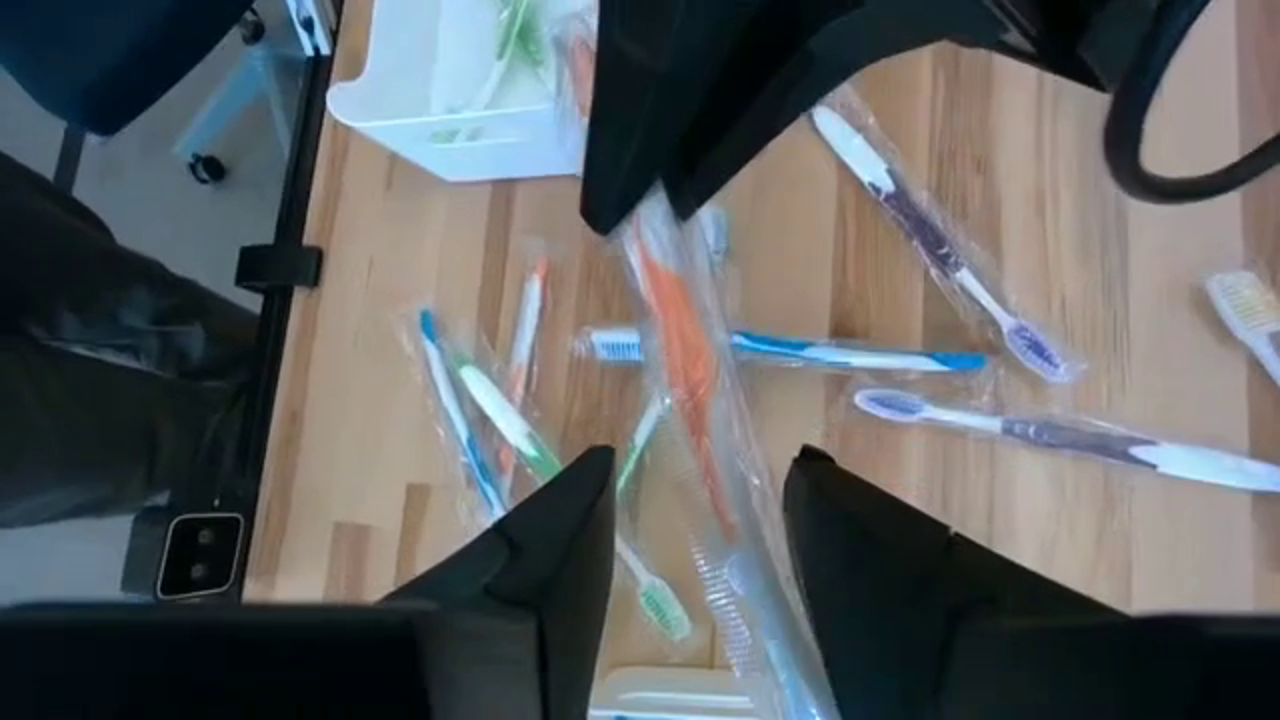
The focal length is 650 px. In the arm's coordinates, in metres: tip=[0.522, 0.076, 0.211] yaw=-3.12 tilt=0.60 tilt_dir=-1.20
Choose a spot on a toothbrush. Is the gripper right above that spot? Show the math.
Toothbrush: at (1181, 461)
Going straight down, the gripper lands at: (763, 488)
Gap right in the image ≈ 0.176 m
Gap up in the image ≈ 0.012 m
Image right, in the arm's axes = (cos(yaw), sin(yaw)) = (cos(-3.12), sin(-3.12)) = (-1.000, -0.022)
Image up, in the arm's axes = (-sin(yaw), cos(yaw)) = (0.022, -1.000)
Move = gap right · image right + gap up · image up = 0.176 · (-1.000, -0.022) + 0.012 · (0.022, -1.000) = (-0.176, -0.016) m
Target = tip + move = (0.522, 0.076) + (-0.176, -0.016) = (0.346, 0.060) m
Length of the move = √((-0.176)² + (-0.016)²) = 0.177 m
Lined up (within 0.02 m)? 0.177 ≥ 0.02, so no
